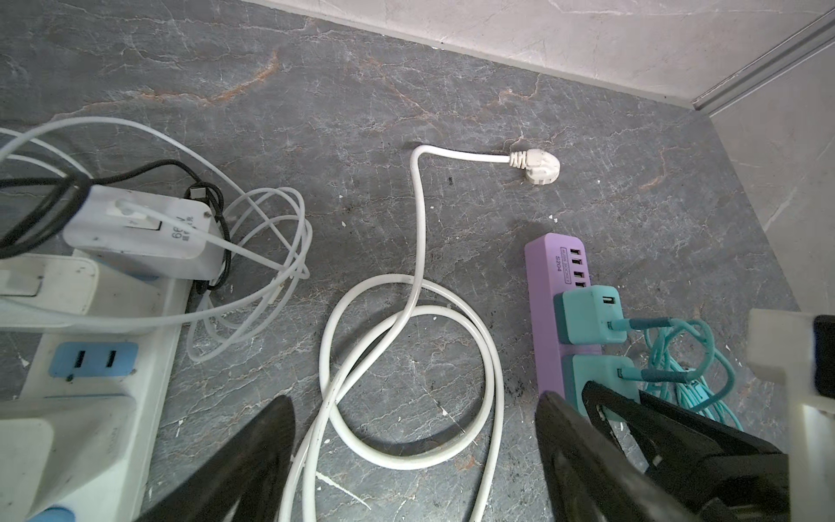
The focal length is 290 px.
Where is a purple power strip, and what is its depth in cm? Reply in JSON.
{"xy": [555, 252], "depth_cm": 28.0}
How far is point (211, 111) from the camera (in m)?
0.241
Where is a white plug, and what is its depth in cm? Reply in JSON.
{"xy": [540, 164], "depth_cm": 30.4}
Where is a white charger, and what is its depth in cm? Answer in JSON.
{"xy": [123, 238], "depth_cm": 13.1}
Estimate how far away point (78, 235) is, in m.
0.125
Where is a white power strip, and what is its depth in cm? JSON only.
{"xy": [108, 499], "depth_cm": 14.1}
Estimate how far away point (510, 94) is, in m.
0.379
